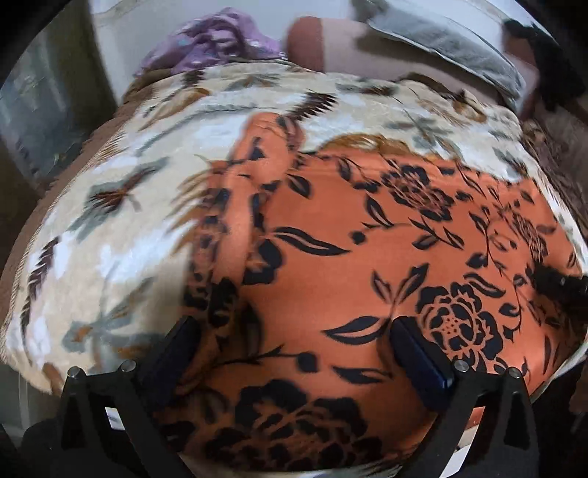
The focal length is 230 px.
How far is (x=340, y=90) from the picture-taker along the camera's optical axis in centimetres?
36.9

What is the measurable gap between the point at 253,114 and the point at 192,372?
336mm

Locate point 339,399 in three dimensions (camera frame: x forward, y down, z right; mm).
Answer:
(87, 68, 21)

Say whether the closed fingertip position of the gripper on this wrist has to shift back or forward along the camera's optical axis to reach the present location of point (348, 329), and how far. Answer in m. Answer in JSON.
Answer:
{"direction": "back", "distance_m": 0.024}

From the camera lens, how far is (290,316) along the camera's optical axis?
0.112 metres

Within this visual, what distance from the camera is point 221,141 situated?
25.6 cm

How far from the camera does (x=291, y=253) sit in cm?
13.3

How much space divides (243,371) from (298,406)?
1.23 inches

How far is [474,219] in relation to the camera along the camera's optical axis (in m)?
0.158

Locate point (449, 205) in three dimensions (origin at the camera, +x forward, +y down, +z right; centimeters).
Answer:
(16.8, -4.2, 14.1)

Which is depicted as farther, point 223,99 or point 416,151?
point 223,99

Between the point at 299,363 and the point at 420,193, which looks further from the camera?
the point at 420,193

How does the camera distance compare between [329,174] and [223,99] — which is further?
[223,99]

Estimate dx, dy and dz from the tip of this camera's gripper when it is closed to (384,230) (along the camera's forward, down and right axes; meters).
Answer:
(0.017, -0.049, 0.063)

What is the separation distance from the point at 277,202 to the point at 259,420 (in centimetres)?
13.7

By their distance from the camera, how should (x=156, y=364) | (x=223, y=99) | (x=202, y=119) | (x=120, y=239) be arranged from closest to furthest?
(x=156, y=364)
(x=120, y=239)
(x=202, y=119)
(x=223, y=99)

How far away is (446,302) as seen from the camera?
11.1 centimetres

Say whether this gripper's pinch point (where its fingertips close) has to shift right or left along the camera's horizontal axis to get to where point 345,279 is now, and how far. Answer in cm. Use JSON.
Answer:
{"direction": "right", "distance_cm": 2.9}

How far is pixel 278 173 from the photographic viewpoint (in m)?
0.183

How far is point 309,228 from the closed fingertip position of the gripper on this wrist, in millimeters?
53

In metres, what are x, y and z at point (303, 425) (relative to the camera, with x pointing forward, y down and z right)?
(0.081, 0.079, 0.004)

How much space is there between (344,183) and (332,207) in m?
0.033

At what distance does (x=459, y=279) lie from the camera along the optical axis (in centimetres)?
12.1

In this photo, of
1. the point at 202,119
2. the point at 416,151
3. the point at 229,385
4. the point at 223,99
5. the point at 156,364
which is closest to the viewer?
the point at 156,364

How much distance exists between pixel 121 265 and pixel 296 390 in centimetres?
17.3

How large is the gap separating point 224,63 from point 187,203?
0.519 m

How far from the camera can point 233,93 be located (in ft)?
1.193
